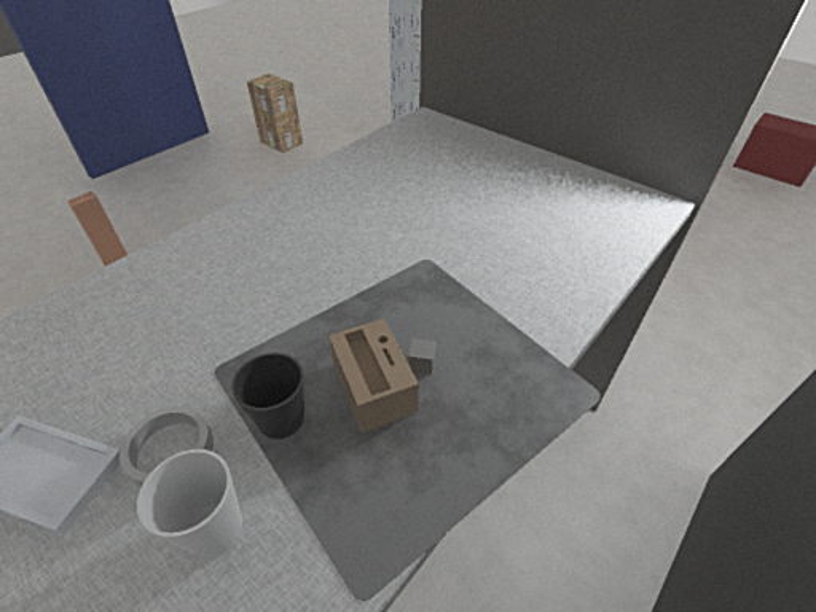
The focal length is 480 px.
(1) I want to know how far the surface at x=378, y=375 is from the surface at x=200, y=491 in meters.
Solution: 0.227
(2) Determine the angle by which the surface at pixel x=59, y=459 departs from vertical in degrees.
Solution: 90
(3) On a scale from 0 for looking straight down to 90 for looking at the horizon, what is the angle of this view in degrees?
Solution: 45
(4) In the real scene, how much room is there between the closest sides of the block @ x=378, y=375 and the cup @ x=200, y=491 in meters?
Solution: 0.146
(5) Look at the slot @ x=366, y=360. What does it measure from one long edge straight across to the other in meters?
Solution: 0.024
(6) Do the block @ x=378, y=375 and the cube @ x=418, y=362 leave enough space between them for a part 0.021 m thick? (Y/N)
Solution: N
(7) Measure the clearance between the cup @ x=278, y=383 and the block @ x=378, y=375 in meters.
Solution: 0.047
